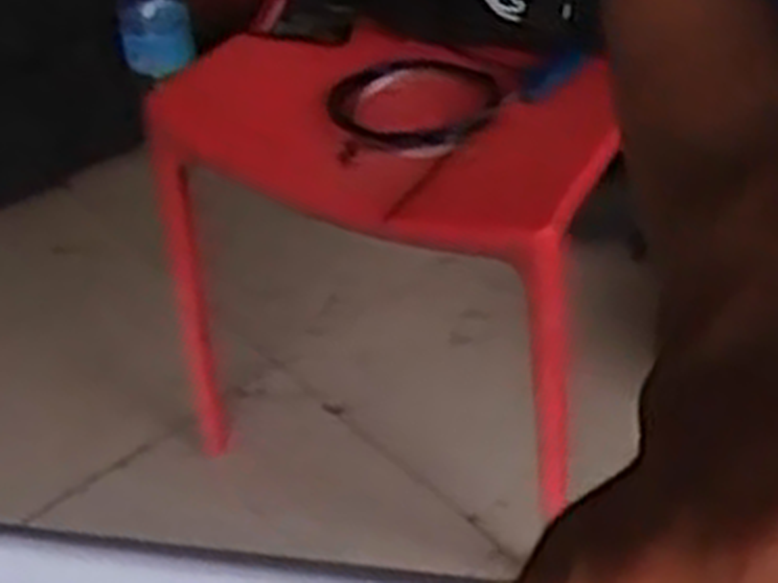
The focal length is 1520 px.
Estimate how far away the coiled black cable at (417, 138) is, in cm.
143.2
